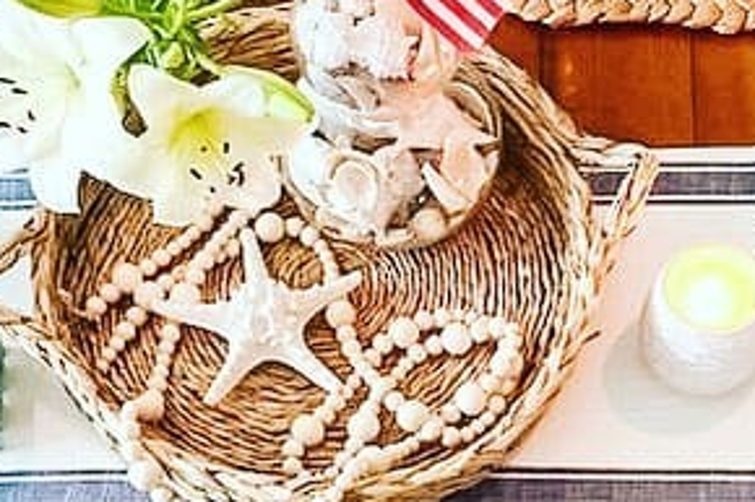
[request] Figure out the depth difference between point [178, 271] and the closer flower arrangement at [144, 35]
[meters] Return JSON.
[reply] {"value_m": 0.30}
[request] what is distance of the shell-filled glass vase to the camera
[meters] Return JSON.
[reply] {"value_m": 1.71}
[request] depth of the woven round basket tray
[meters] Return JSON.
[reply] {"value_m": 1.81}
